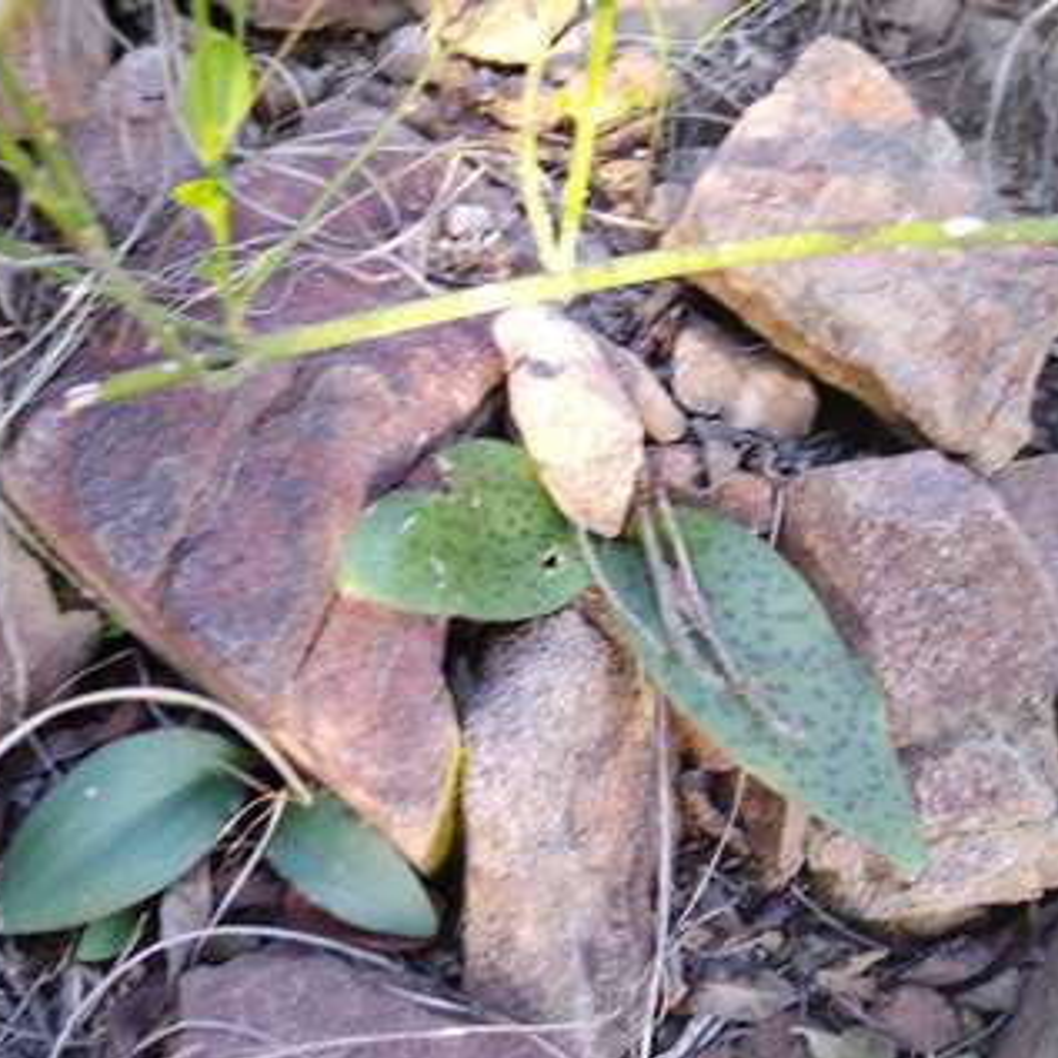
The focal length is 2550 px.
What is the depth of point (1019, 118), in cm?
49.7
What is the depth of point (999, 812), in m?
0.43
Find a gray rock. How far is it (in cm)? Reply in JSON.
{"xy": [559, 832], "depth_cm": 42.0}
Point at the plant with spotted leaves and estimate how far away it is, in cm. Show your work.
Pixel: (665, 622)
Edges: (392, 495), (906, 782)
Size in the image = √((906 − 392)² + (782 − 495)²) = 589 px
Actual size ≈ 9.8 cm
Distance from the camera = focal length × actual size ÷ size in the image = 2550 × 9.8 ÷ 589 = 42.4 cm
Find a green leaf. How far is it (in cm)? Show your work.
Pixel: (782, 685)
Edges: (632, 545), (922, 859)
Size in the image = √((922 − 632)² + (859 − 545)²) = 427 px
Actual size ≈ 7.1 cm
Distance from the camera = focal length × actual size ÷ size in the image = 2550 × 7.1 ÷ 427 = 42.4 cm
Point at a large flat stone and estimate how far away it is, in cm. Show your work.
Pixel: (278, 495)
Edges: (265, 155), (312, 769)
Size in the image = √((312 − 265)² + (769 − 155)²) = 616 px
Actual size ≈ 10.4 cm
Distance from the camera = focal length × actual size ÷ size in the image = 2550 × 10.4 ÷ 616 = 43.1 cm
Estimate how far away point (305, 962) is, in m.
0.41
